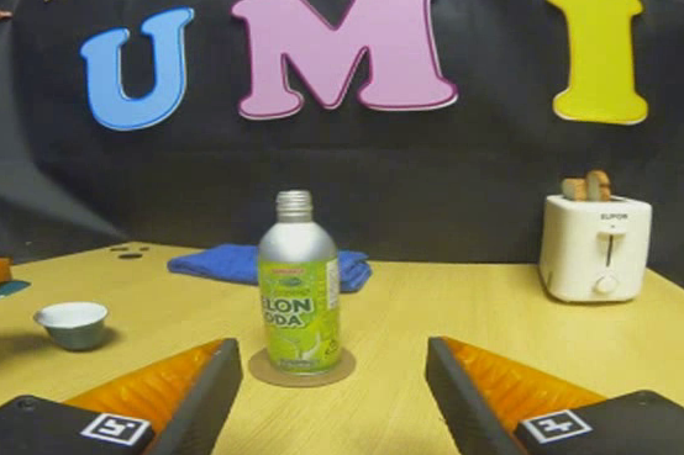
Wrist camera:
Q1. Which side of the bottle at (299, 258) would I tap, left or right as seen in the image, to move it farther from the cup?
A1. left

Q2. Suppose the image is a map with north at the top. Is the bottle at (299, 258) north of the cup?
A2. yes

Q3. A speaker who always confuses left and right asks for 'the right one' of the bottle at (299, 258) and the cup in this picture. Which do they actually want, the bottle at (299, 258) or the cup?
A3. the cup

